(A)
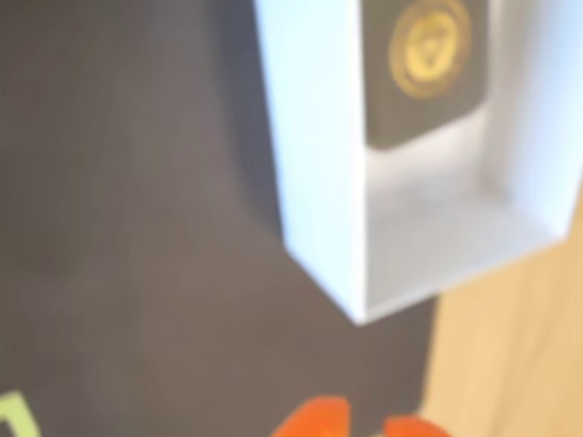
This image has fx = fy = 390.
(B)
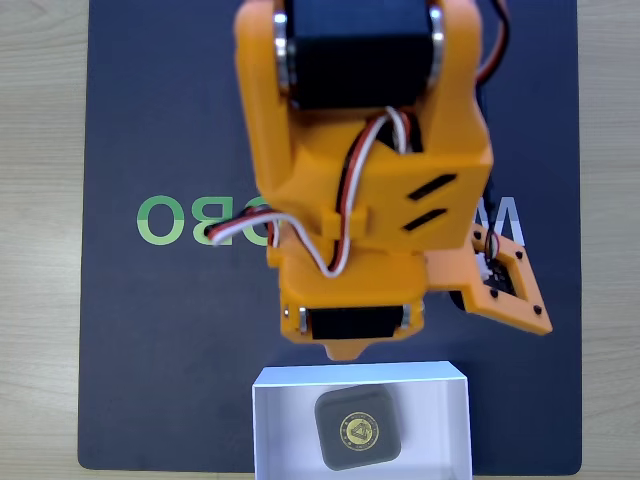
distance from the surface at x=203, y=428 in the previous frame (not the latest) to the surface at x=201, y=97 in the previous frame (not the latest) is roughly 193 mm
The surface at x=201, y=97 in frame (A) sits 180 mm from the camera.
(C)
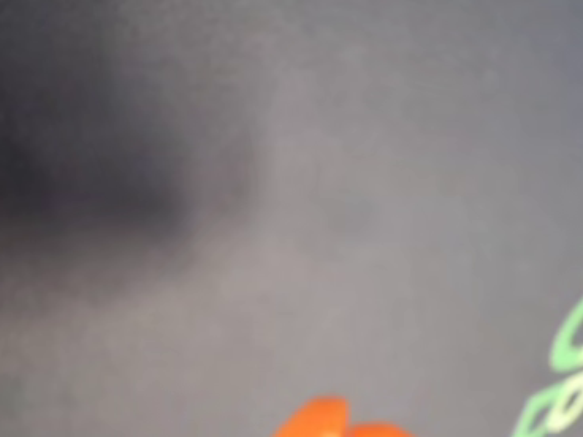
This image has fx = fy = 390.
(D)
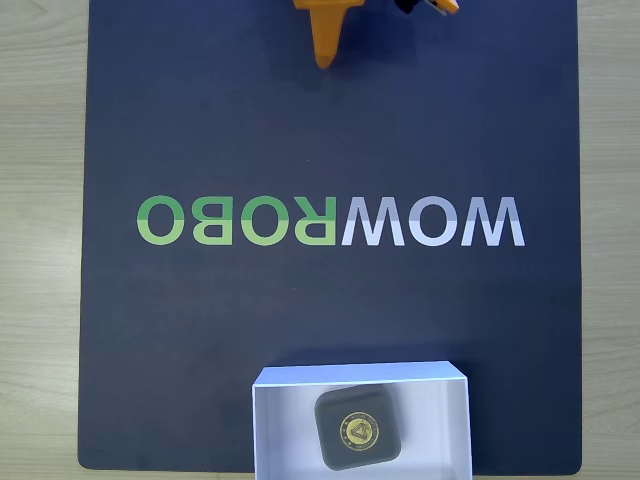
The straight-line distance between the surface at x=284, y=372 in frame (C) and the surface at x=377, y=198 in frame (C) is 90 mm.
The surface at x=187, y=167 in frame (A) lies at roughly 187 mm from the camera.
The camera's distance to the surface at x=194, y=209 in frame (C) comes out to 135 mm.
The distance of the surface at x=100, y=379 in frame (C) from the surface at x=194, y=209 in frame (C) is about 72 mm.
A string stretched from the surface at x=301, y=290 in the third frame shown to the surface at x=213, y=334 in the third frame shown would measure 39 mm.
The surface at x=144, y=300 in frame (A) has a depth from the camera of 201 mm.
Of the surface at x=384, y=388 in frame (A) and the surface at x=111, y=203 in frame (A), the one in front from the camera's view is the surface at x=111, y=203 in frame (A).
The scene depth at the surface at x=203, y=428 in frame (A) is 239 mm.
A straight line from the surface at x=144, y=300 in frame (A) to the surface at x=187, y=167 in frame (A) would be 71 mm long.
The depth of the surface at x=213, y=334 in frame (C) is 155 mm.
